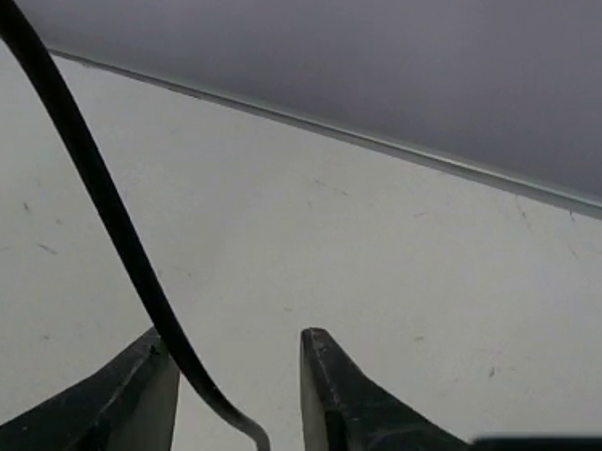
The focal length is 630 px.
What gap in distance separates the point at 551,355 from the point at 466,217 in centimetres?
10.7

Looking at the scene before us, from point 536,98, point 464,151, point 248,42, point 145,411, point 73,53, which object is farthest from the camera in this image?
point 73,53

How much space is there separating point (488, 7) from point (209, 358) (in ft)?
0.975

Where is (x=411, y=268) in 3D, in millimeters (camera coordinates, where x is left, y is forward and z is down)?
(-60, 350, 24)

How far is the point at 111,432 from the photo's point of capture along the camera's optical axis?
3.41 inches

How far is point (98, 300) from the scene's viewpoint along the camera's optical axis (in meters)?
0.316

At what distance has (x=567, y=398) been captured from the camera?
28.9cm

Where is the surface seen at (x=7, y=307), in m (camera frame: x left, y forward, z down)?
(0.149, 0.308, 0.041)

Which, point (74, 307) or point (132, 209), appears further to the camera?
point (132, 209)

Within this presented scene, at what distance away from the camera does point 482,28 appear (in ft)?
1.440

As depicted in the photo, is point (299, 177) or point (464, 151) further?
point (464, 151)

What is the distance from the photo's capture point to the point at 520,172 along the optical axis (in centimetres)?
47.6

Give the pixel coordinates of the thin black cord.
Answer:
(81,138)

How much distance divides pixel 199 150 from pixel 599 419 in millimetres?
285

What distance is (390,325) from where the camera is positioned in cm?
31.7

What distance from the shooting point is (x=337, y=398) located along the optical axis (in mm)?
96

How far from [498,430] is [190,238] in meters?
0.190

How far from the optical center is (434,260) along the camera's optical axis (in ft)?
1.169
